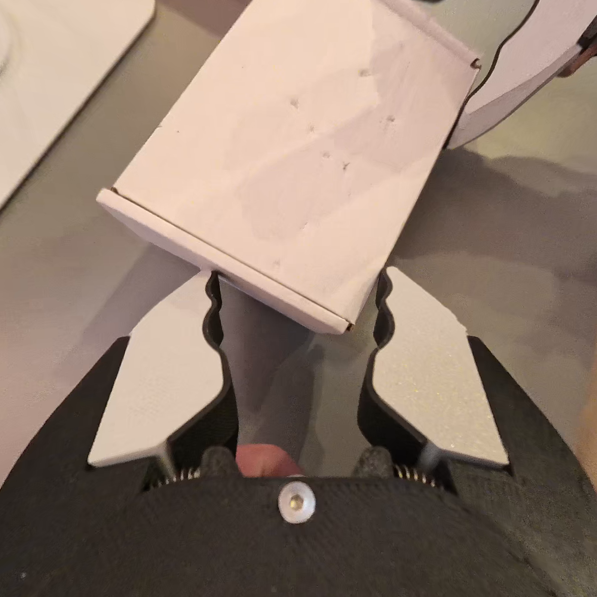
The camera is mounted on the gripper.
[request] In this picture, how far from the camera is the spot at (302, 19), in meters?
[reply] The depth is 0.131 m.
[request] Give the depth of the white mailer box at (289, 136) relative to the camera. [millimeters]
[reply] Looks like 124 mm.
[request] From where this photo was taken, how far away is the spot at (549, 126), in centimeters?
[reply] The camera is 24.4 cm from the spot at (549, 126).
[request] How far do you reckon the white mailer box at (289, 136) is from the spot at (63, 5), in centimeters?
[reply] They're about 18.8 cm apart.
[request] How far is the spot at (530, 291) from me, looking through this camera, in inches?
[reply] Roughly 8.3 in.
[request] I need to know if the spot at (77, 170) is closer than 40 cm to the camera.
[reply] yes
